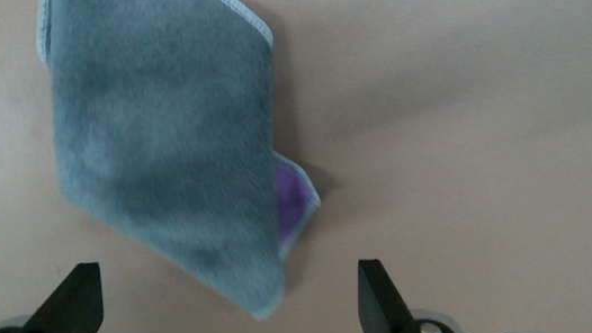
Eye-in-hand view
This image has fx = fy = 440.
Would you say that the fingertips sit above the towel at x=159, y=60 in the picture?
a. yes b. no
b.
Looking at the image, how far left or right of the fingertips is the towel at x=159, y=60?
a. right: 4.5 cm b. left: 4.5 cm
b.
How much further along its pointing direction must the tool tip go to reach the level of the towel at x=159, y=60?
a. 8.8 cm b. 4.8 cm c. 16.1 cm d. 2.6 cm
a.
